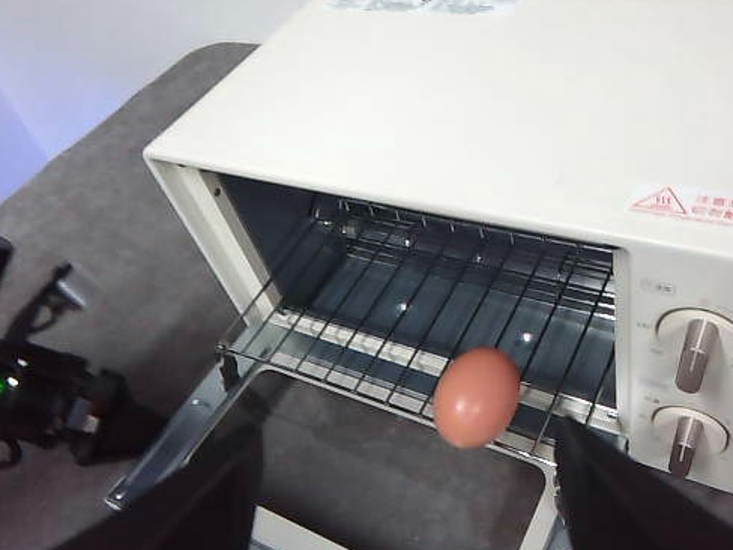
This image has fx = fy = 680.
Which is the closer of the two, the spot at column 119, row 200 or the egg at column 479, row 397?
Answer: The egg at column 479, row 397
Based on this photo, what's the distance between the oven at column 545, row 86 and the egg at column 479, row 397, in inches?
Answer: 6.8 inches
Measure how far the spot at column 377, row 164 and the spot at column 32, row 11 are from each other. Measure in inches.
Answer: 37.9 inches
